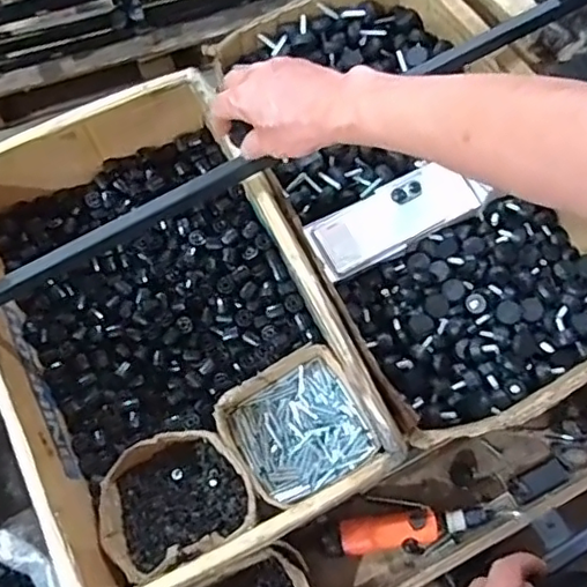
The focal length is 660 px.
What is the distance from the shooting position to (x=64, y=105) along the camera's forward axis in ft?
5.803

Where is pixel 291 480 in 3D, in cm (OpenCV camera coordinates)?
(-0.2, 21.3, 77.6)

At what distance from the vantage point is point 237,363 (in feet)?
2.723

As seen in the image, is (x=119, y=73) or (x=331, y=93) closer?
(x=331, y=93)

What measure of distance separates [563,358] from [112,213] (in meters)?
0.592

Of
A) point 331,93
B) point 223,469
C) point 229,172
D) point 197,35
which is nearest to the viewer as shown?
point 331,93

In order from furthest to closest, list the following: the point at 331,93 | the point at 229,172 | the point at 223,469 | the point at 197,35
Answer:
the point at 197,35, the point at 229,172, the point at 223,469, the point at 331,93

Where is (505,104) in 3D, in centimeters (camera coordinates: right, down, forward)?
(14.0, -12.5, 43.0)

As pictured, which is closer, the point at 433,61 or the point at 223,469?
the point at 223,469

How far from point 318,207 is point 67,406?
39.6cm

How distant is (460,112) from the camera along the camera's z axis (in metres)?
0.453

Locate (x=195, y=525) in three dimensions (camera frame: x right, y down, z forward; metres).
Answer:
(-0.110, 0.259, 0.762)

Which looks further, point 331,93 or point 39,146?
point 39,146

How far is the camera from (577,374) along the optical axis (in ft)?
2.341

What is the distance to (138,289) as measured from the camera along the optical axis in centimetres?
85.6

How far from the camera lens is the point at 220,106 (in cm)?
61.4

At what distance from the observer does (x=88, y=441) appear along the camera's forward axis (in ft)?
2.598

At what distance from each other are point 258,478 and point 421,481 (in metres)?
0.225

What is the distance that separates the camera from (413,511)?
814 mm

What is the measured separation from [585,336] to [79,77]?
146.0 centimetres

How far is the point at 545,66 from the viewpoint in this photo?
82.4 centimetres

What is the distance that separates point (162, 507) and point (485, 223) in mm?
521

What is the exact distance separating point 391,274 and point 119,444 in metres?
0.385
